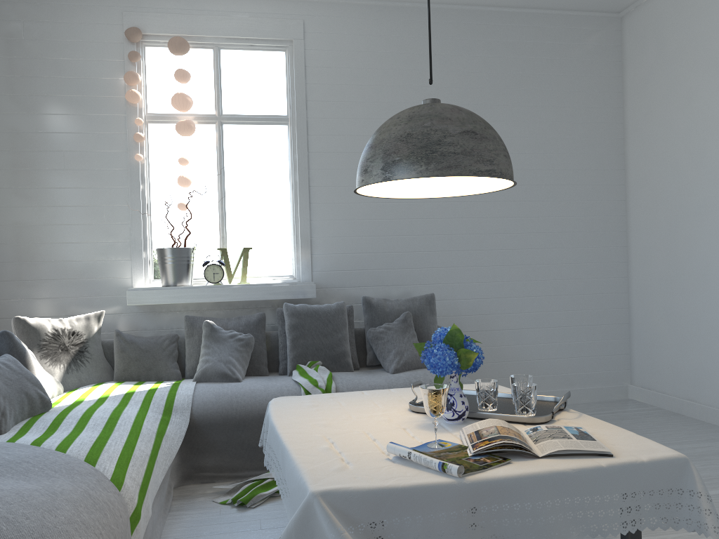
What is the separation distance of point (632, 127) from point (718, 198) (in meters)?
1.30

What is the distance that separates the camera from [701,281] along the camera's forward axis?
5034 millimetres

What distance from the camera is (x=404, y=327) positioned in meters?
4.91

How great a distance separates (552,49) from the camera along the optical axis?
19.1 feet

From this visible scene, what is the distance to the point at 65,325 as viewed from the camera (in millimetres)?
4491

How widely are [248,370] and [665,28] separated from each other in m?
4.54

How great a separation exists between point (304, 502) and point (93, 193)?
4193mm

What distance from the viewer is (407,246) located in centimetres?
557

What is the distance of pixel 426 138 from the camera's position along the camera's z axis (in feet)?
6.77

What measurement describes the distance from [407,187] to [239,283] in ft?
9.47

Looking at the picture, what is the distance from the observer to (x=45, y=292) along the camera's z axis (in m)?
5.01

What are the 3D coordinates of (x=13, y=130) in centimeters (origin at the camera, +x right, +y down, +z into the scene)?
(-275, -119, 495)

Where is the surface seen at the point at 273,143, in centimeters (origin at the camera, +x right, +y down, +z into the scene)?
(-75, -119, 541)

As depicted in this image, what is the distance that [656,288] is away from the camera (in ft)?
18.3

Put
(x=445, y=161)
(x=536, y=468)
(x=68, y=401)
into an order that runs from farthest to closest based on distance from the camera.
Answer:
(x=68, y=401)
(x=445, y=161)
(x=536, y=468)

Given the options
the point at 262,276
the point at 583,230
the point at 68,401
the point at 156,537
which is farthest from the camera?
the point at 583,230

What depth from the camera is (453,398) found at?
2302mm

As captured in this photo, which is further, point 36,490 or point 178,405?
point 178,405

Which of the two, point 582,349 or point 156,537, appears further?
point 582,349

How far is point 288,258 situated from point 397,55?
80.8 inches

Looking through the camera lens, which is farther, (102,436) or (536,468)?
(102,436)

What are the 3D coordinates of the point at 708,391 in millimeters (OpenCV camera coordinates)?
(2801, 892, 4992)

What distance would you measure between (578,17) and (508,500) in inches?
215
